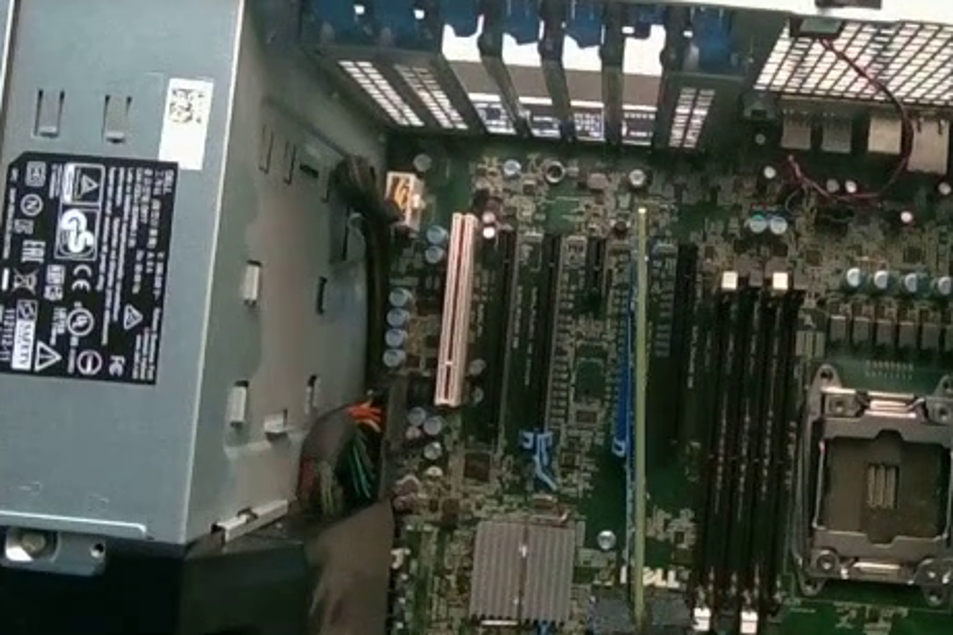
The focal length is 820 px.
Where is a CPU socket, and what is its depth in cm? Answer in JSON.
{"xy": [883, 458], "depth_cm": 36.4}
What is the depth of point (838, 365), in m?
0.37
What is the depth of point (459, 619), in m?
0.37
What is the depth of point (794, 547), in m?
0.36
